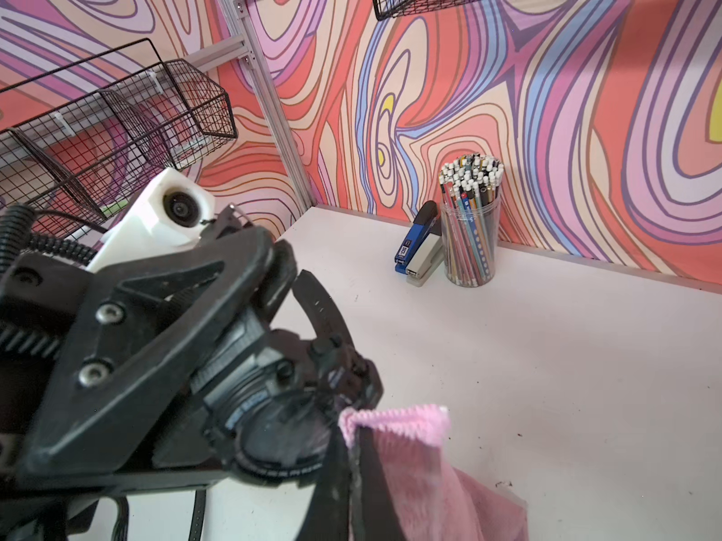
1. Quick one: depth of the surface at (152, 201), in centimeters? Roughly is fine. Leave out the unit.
16
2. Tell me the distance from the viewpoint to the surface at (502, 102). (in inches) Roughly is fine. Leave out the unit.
18
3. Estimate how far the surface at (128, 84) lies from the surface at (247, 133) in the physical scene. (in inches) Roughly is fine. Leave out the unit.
10
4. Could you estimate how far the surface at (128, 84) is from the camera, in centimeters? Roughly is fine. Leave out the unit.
49
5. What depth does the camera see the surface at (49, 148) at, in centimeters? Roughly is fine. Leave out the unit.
44
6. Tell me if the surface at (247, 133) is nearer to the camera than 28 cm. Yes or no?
no
